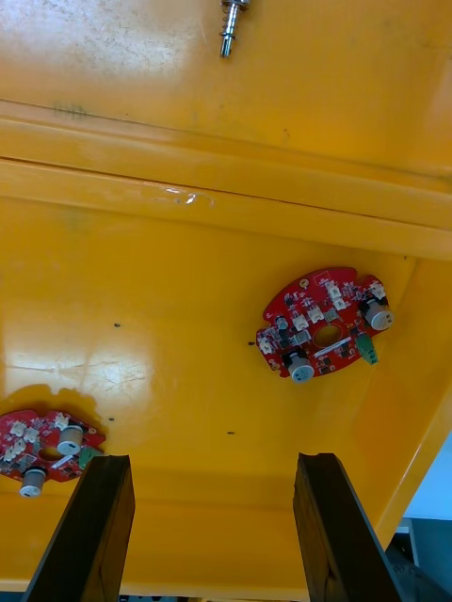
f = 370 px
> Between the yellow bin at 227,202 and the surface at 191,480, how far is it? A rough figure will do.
Measured point to point, the surface at 191,480 and the yellow bin at 227,202 are 26 cm apart.
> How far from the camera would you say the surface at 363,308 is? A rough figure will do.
The range from the camera to the surface at 363,308 is 24 cm.
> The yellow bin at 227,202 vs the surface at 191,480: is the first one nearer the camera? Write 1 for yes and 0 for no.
1
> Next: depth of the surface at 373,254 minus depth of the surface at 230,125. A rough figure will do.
In this image, the surface at 373,254 is behind the surface at 230,125 by roughly 4 cm.
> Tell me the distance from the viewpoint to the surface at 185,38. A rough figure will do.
The surface at 185,38 is at a depth of 19 cm.
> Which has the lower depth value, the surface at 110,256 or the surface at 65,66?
Between the surface at 110,256 and the surface at 65,66, the one that comes first in depth is the surface at 65,66.
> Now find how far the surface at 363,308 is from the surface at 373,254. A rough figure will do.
Taking depth into account, the surface at 373,254 and the surface at 363,308 are 4 cm apart.
